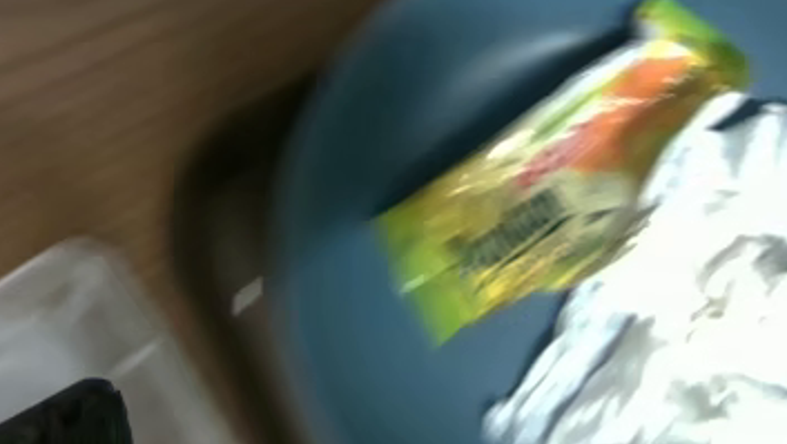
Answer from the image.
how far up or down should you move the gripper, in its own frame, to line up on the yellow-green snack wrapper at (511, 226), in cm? down 4.8cm
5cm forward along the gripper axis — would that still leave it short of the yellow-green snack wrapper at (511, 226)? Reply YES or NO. YES
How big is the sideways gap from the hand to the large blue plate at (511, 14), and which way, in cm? right 1.6cm
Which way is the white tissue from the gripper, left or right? right
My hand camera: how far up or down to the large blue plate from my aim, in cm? up 1.0cm
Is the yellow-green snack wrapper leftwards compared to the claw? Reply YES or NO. NO
